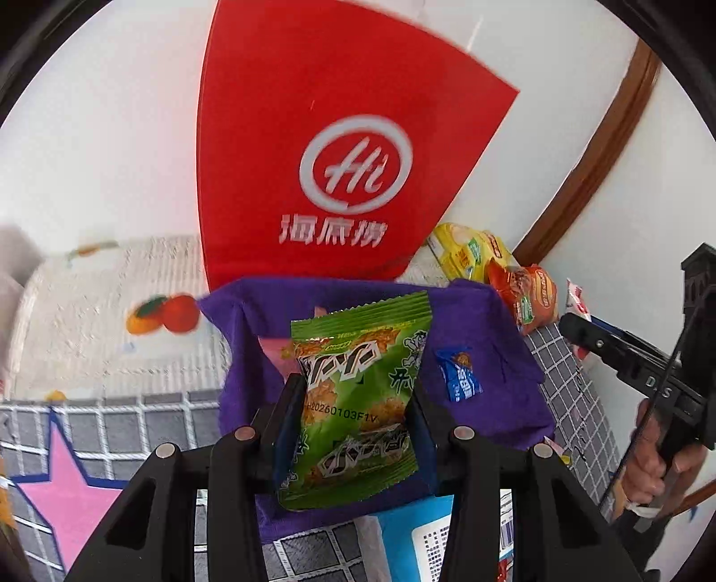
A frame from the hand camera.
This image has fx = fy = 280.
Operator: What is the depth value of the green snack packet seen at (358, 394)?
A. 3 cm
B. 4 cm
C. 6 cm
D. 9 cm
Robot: D
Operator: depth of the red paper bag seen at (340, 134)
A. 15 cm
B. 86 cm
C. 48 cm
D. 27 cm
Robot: A
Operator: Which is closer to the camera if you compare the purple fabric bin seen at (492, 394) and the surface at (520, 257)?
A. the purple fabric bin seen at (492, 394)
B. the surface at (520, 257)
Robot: A
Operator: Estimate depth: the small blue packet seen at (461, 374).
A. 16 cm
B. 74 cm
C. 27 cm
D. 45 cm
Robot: C
